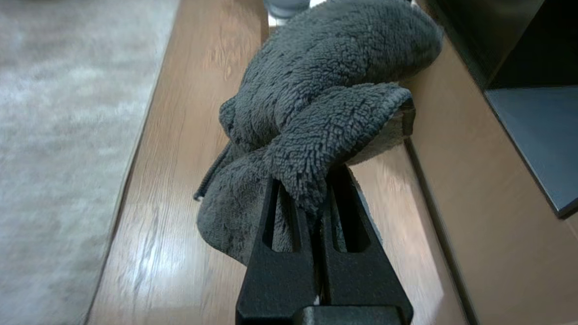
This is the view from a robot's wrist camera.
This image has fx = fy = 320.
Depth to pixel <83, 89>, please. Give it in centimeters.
119.6 centimeters

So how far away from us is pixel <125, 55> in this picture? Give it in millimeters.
1329 millimeters

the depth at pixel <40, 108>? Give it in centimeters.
113.6 centimeters

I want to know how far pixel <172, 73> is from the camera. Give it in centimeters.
126.6 centimeters

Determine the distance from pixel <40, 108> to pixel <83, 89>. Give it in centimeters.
15.9 centimeters

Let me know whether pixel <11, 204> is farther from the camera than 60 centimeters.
Yep

